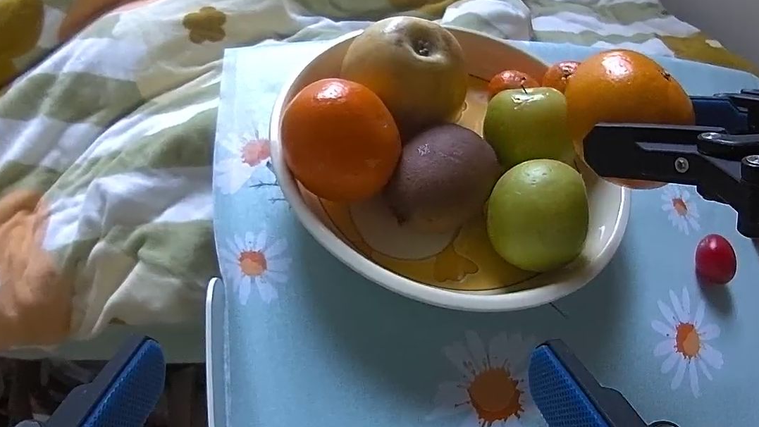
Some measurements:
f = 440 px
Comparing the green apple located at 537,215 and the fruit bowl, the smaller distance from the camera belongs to the green apple.
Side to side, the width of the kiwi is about 2 inches.
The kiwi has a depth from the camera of 8 inches.
